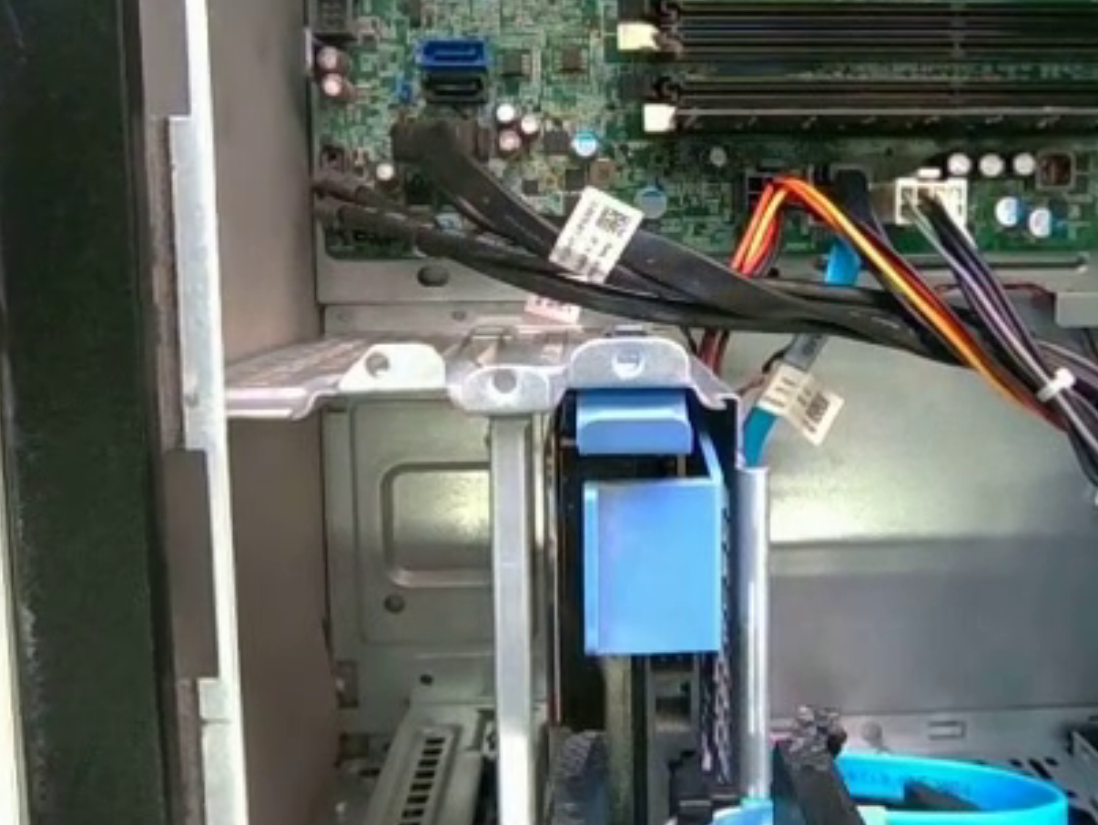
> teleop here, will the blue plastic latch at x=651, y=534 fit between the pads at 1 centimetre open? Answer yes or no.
no
